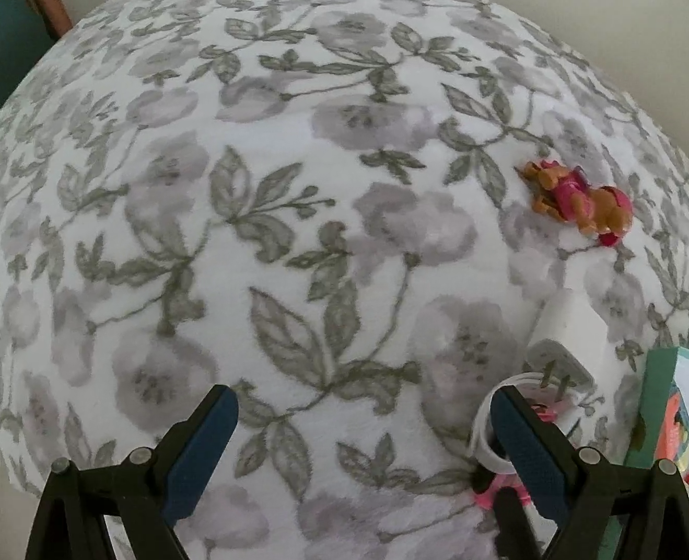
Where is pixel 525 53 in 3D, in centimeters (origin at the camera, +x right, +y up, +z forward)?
(17.1, 22.6, 21.9)

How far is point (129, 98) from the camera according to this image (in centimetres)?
19.3

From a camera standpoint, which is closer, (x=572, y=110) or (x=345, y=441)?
(x=345, y=441)

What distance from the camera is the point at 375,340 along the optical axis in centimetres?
15.6

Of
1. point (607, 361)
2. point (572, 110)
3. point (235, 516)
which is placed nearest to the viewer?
point (235, 516)

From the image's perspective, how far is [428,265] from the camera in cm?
16.6

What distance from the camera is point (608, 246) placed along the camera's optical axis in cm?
16.8

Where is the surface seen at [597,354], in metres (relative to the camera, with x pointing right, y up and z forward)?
(0.130, -0.036, 0.124)

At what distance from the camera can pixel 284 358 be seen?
6.01 inches

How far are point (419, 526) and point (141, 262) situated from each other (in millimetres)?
216

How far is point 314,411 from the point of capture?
14.7 centimetres

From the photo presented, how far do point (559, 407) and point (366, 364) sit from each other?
10.1cm

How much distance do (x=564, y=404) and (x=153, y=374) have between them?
213mm

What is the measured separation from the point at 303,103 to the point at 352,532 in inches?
10.16

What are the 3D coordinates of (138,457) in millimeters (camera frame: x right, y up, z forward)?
(-57, -46, 64)

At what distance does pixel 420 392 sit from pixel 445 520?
0.259ft

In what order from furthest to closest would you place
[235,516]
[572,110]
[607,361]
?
[572,110]
[607,361]
[235,516]

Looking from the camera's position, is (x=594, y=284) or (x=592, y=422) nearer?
(x=592, y=422)

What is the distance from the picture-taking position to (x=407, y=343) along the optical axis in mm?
156

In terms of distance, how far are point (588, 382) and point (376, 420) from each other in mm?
111

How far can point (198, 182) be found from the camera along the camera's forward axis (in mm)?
173

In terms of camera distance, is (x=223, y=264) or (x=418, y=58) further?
(x=418, y=58)

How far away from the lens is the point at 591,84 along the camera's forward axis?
0.22 meters
